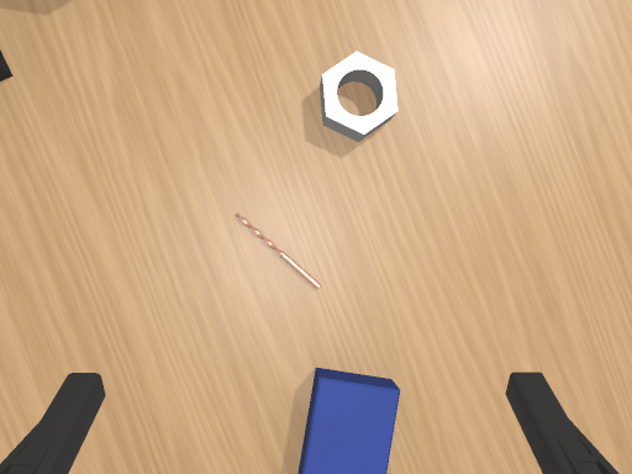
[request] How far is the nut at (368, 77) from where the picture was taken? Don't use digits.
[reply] twenty-eight centimetres
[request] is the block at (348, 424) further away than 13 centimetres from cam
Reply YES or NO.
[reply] YES
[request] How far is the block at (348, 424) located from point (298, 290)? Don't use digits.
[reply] seven centimetres
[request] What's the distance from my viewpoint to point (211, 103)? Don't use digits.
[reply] twenty-nine centimetres
